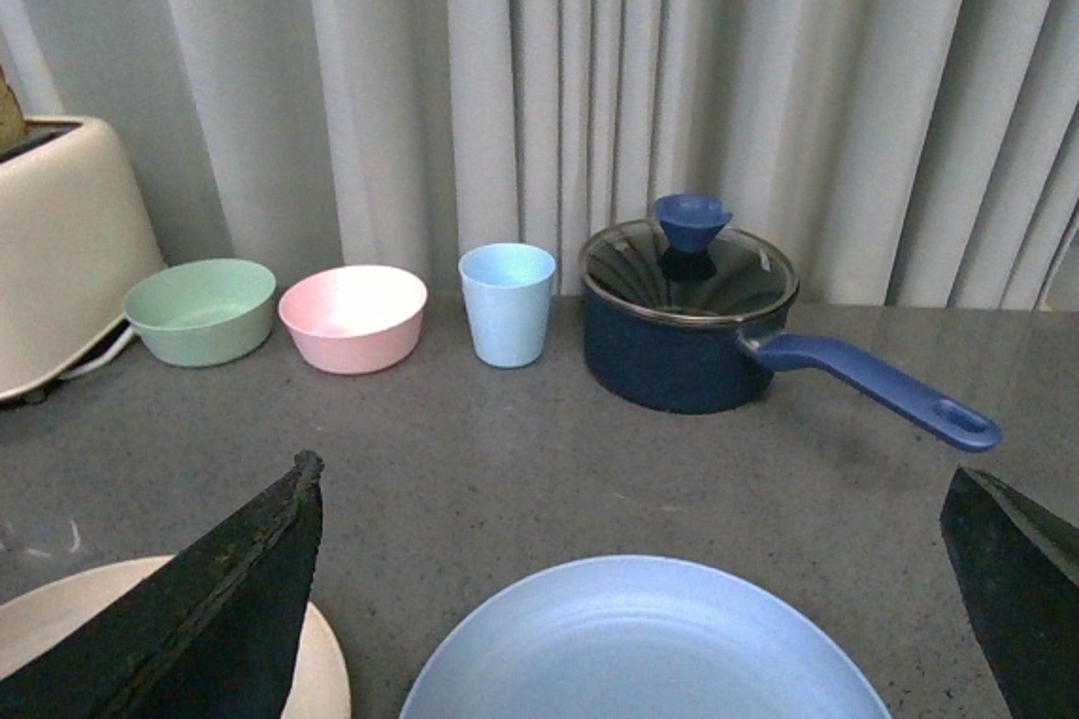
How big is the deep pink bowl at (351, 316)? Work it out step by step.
Physical size ≈ 11.2 cm
Opposite edges: (282, 318), (421, 318)
Size in the image = 421 − 282 = 139 px
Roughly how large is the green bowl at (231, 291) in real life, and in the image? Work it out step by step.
Physical size ≈ 11.5 cm
Opposite edges: (125, 312), (272, 312)
Size in the image = 272 − 125 = 147 px
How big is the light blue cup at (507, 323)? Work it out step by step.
Physical size ≈ 10.5 cm
Opposite edges: (507, 244), (507, 367)
Size in the image = 367 − 244 = 123 px
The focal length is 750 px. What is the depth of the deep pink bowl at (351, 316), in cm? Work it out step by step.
Depth = focal length × physical size / size in the image = 750 × 11.2 / 139 = 60.4 cm
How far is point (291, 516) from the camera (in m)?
0.09
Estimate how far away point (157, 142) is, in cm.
68.4
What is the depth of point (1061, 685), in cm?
8.0
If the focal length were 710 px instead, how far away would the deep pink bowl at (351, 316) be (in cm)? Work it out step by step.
Depth = focal length × physical size / size in the image = 710 × 11.2 / 139 = 57.2 cm
